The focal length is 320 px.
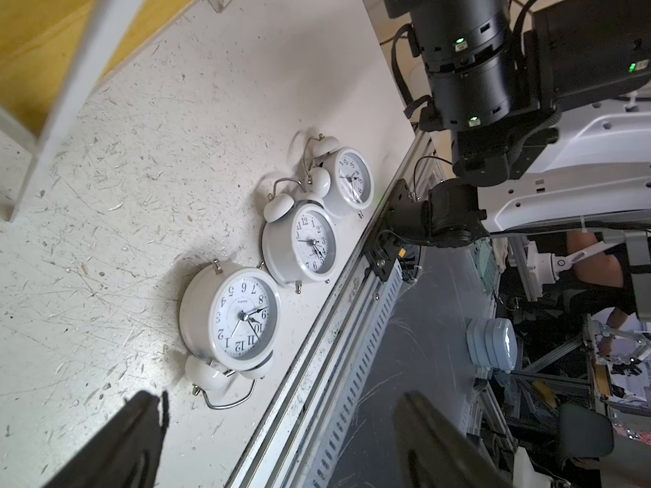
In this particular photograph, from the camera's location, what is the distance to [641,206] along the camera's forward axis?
39.6 centimetres

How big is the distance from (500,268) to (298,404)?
36.96 inches

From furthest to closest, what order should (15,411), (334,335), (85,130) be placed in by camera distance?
(334,335) > (85,130) > (15,411)

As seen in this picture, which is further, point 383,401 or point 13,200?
point 383,401

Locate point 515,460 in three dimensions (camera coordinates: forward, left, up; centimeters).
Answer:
(89.5, -46.1, -50.3)

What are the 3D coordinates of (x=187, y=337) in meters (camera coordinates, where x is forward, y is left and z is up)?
(0.258, 0.117, -0.074)

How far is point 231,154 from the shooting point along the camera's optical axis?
32.2 centimetres

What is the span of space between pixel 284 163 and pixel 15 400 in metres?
0.312

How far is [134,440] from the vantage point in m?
0.075

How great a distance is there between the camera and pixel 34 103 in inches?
3.04

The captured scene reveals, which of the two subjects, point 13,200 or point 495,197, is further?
point 495,197

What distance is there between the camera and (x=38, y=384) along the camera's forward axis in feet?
0.606

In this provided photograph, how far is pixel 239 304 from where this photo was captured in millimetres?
272

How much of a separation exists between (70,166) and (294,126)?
0.859 ft

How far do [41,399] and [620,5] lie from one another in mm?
422

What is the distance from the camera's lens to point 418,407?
9.0 centimetres

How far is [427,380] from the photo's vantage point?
619 millimetres

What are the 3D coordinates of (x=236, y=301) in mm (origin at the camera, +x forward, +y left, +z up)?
(271, 78, -46)

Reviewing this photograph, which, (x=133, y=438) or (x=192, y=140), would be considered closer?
(x=133, y=438)

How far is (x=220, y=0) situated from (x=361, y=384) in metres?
0.477

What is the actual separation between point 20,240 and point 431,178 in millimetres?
722

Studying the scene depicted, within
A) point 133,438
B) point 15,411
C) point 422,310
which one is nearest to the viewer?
point 133,438

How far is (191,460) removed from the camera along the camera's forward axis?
0.263 meters
